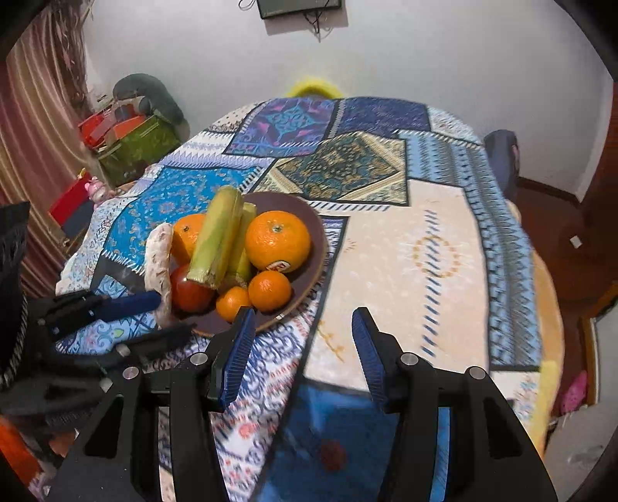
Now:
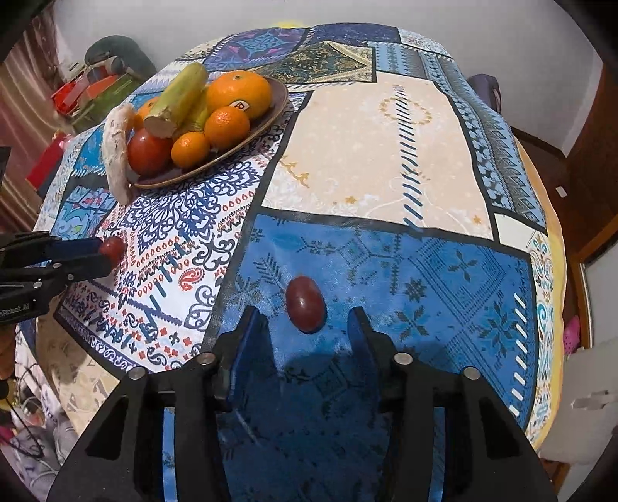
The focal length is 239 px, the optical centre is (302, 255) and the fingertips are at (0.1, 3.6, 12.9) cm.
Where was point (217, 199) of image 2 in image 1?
[265, 365]
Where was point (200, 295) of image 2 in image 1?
[257, 442]
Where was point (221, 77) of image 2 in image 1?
[259, 219]
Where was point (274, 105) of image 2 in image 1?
[312, 250]
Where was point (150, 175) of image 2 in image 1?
[194, 313]
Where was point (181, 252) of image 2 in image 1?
[237, 407]
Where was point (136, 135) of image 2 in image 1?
[179, 272]
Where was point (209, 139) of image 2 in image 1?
[253, 302]
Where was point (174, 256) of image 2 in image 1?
[231, 409]
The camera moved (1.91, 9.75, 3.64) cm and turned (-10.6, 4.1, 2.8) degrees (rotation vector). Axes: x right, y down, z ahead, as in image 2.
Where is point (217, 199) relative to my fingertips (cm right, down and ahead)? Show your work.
Same point in image 1: (265, 365)
Lens distortion: too large to triangulate
Depth ≈ 15.8 cm
Right of the camera ≈ -6.0 cm
Down from the camera ≈ -4.0 cm
From the fingertips = (right, down, depth) - fingertips = (-6.0, -4.0, 15.8) - (0.1, 3.6, 12.9) = (-6.1, -7.6, 2.9) cm
Would closing now pinch that exact spot? no
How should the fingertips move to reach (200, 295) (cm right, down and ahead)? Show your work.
Same point in image 1: (257, 442)
Lens distortion: too large to triangulate
Depth ≈ 12.9 cm
Right of the camera ≈ -5.9 cm
Down from the camera ≈ 2.3 cm
From the fingertips = (right, down, depth) - fingertips = (-5.9, 2.3, 12.9) - (0.1, 3.6, 12.9) = (-6.0, -1.3, 0.0) cm
Would closing now pinch that exact spot? no
